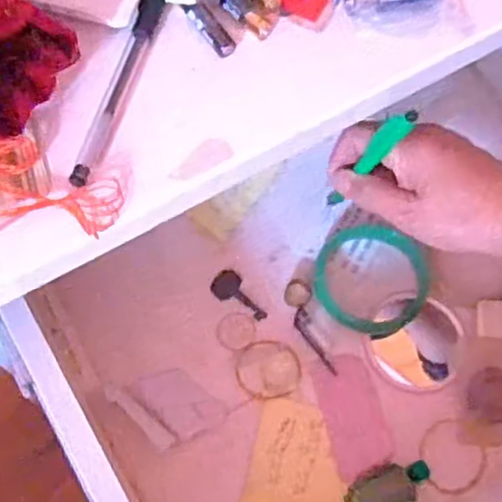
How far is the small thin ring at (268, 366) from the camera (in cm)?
43.7
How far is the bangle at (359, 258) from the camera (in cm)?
45.9
